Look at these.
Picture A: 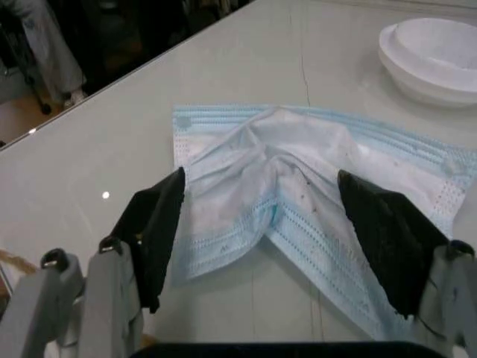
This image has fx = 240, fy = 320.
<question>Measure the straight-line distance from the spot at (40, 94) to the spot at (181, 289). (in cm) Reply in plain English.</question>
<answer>Around 222.7 cm, point to point.</answer>
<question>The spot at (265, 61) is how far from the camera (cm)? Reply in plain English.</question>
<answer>Its depth is about 22.1 cm.</answer>
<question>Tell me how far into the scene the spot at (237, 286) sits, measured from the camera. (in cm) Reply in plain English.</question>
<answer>About 10.5 cm from the camera.</answer>
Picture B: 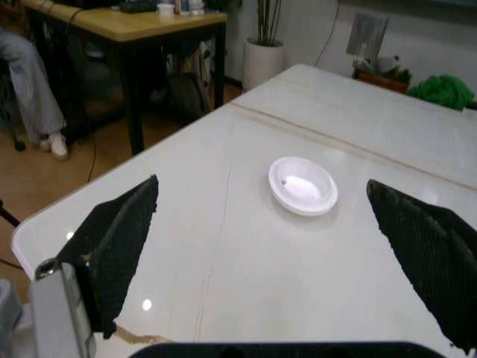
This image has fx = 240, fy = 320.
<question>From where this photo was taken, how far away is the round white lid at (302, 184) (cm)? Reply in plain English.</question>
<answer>I'd estimate 33.8 cm.</answer>
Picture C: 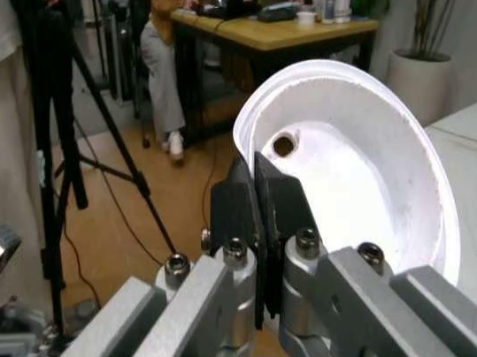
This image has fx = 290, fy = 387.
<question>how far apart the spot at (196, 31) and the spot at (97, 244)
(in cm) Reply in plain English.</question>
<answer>They're about 101.6 cm apart.</answer>
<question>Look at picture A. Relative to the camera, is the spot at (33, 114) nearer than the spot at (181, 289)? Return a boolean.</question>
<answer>false</answer>
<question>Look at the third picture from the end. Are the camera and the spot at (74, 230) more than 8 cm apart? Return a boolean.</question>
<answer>true</answer>
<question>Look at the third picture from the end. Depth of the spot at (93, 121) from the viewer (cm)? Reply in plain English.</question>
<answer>18.0 cm, roughly.</answer>
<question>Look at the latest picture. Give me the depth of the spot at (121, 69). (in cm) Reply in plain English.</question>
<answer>250.5 cm.</answer>
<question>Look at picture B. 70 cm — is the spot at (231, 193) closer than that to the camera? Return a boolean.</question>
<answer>true</answer>
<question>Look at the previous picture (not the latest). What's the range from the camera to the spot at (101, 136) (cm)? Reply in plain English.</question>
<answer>191.0 cm, roughly.</answer>
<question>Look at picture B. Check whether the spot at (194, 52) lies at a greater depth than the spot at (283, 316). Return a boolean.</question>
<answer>true</answer>
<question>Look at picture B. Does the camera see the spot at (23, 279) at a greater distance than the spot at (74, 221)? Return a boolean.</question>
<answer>true</answer>
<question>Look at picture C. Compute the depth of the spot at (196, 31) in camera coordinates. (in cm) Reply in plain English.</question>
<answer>The spot at (196, 31) sits about 160.0 cm away.</answer>
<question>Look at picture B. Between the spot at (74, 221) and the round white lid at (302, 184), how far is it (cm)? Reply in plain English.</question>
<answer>28.6 cm or so.</answer>
